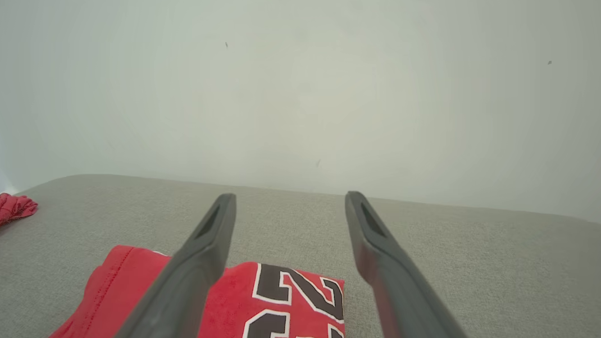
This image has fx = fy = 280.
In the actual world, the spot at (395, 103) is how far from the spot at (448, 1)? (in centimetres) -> roughly 17cm
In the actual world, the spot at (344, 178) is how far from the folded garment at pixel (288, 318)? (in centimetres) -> roughly 44cm
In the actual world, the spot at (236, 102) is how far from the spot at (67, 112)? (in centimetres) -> roughly 54cm
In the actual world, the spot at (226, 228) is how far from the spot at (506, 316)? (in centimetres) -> roughly 26cm
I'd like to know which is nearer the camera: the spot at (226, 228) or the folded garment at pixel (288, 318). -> the spot at (226, 228)
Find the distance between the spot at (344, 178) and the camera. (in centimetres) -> roughly 60cm
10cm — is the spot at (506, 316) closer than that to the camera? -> nope
